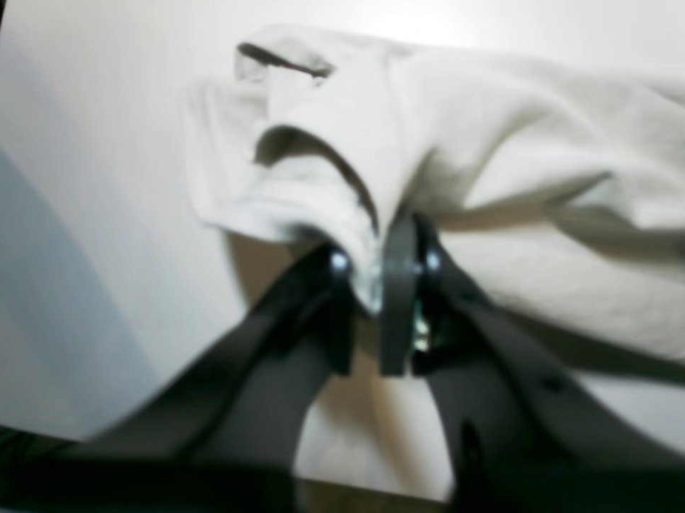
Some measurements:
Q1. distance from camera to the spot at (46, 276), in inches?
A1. About 11.1 in

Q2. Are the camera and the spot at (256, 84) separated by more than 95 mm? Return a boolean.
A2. True

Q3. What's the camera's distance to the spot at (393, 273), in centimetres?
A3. About 9.5 cm

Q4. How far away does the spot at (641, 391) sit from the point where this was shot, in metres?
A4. About 0.204 m

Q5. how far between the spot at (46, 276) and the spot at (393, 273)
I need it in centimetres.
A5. About 28.4 cm

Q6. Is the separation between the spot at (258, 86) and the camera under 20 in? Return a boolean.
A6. True

